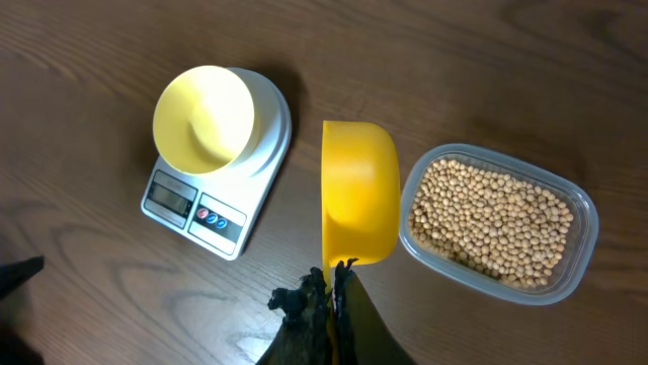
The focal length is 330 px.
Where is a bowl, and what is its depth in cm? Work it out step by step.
Pixel: (476, 156)
Endpoints: (471, 287), (521, 161)
Span in the image = √((521 − 471)² + (287 − 161)²) = 136 px
True span ≈ 12.2 cm
Distance = focal length × true span / span in the image = 330 × 12.2 / 136 = 29.6 cm
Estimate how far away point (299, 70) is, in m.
0.422
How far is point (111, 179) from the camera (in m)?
0.458
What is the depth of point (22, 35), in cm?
52.1
